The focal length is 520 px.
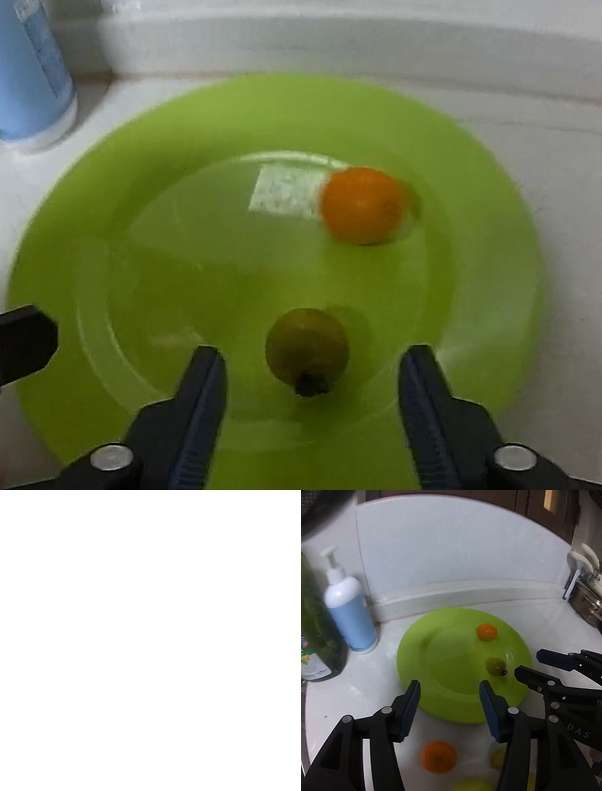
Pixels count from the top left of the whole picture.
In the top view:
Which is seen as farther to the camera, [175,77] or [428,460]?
[175,77]

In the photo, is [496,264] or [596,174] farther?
[596,174]

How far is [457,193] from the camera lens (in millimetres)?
216

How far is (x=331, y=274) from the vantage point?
0.691 ft

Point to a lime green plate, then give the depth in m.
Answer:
(104, 281), 0.214 m

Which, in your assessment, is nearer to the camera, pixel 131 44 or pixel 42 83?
pixel 42 83

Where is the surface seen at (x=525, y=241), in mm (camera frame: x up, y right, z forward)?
(0, 88, 191)

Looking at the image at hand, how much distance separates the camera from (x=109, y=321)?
8.01 inches

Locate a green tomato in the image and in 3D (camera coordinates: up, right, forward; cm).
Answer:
(307, 346), at (-3.3, 0.2, 16.7)

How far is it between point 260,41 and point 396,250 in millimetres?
157

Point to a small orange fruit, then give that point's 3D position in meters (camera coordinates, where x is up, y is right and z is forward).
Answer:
(362, 205), at (0.015, 0.024, 0.203)

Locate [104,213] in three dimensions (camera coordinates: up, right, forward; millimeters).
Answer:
(14, -93, 233)

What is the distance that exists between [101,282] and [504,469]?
18.6cm

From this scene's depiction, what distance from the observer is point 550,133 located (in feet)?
0.842

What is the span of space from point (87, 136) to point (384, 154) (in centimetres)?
17.9

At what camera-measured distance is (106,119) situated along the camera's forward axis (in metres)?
0.300

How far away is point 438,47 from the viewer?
0.269 meters

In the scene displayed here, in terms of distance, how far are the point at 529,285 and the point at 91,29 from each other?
0.298 meters

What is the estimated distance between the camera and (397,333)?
19.0 centimetres

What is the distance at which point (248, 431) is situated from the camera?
17.1 centimetres
